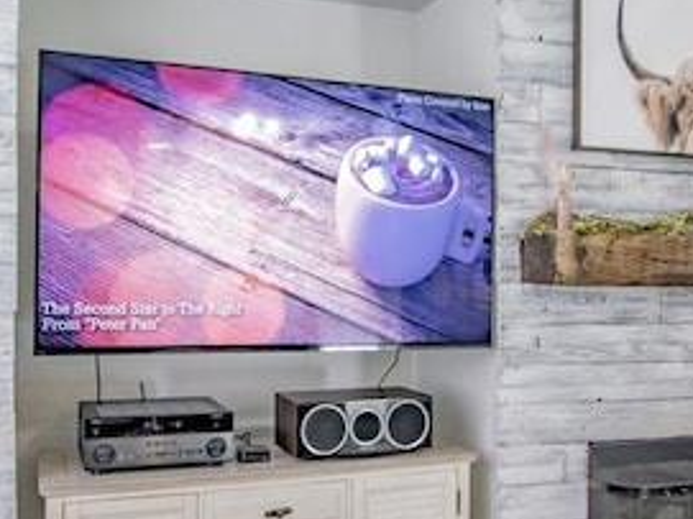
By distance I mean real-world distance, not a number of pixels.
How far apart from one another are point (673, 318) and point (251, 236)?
1.63 metres

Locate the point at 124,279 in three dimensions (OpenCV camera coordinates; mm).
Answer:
(-661, 62, 2297)

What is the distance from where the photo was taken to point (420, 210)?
2.66 m

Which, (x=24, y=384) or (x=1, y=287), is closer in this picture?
(x=1, y=287)

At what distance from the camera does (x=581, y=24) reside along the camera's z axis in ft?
9.38

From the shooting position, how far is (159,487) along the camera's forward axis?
7.43 feet

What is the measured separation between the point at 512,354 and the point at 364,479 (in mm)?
678

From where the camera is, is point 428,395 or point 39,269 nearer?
point 39,269

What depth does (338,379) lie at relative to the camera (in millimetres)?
3118

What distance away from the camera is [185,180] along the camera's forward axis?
7.81 feet

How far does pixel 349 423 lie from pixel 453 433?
23.0 inches

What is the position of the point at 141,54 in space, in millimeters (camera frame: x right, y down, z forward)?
(-757, -749, 2891)

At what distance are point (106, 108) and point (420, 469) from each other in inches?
59.5

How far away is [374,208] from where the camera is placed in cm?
261

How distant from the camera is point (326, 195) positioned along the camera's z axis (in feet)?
8.44

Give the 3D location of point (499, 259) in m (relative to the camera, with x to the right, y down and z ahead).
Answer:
(0.52, 0.00, 2.77)

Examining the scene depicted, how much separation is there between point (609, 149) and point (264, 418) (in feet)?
5.25

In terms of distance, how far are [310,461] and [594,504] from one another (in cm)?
105

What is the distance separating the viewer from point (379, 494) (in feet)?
8.36

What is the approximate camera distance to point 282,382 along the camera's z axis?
9.86 ft

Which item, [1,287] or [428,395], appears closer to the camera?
[1,287]
